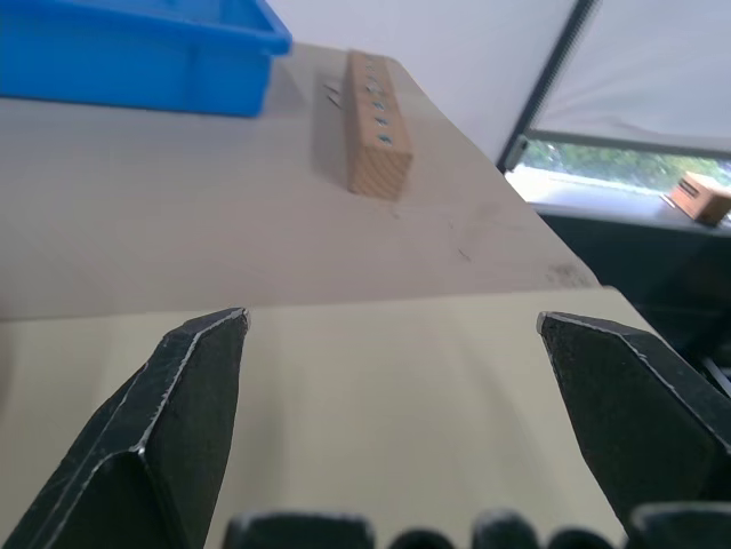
[request] I'm trying to figure out if the wooden block near x=378, y=122 or point x=331, y=103 is closer to the camera. Which?
[reply] the wooden block near x=378, y=122
[request] I'm trying to figure out if point x=404, y=203 or point x=350, y=77 is closer to the camera. Which?
[reply] point x=404, y=203
[request] I'm trying to figure out if point x=235, y=126 or point x=165, y=436 is closer to the camera. Which?
[reply] point x=165, y=436
[request] Estimate the distance from the camera to point x=656, y=386. Give it in cm.
[reply] 6.6 centimeters
[request] Can you measure the wooden block near x=378, y=122 to point x=404, y=203 (cm)?
[reply] 5.6 centimeters
[request] Find the depth of point x=222, y=318. Give it in cm.
[reply] 8.4 centimeters
[request] How far apart, point to point, are point x=656, y=386 and point x=331, y=103 (cm)?
[reply] 37.4 centimeters
